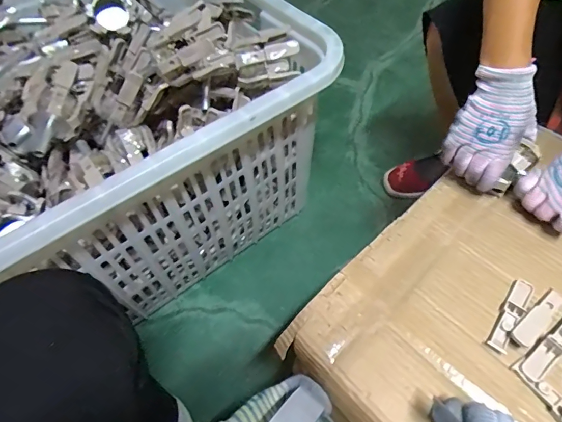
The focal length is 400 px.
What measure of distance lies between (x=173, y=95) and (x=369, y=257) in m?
0.424

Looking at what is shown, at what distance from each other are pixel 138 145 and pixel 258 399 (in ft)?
1.350

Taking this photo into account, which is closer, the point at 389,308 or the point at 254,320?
the point at 389,308

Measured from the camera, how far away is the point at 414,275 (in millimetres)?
481

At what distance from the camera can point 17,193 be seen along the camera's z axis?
59.7 cm

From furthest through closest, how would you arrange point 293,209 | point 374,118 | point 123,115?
point 374,118
point 293,209
point 123,115

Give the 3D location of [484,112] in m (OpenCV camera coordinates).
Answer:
(0.249, -0.121, 0.474)

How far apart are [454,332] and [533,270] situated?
134 mm

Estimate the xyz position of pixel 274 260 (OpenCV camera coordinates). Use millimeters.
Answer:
(-13, 104, 831)

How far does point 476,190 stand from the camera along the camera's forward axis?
537mm

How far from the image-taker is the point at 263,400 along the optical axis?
16.52 inches

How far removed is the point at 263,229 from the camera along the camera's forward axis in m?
0.835

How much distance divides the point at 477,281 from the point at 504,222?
0.341 ft

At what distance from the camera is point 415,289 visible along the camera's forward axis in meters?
0.470

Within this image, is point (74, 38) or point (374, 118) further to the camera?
point (374, 118)

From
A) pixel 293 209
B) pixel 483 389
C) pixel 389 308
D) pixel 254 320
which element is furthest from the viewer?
pixel 293 209

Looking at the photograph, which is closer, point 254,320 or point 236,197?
point 236,197

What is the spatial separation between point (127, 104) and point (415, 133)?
743 millimetres

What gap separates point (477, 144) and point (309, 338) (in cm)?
31.4

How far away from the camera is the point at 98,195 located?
1.460ft

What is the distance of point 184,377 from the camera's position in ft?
2.411

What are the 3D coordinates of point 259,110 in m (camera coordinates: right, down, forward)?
(-0.027, -0.130, 0.509)

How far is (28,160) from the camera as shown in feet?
2.177
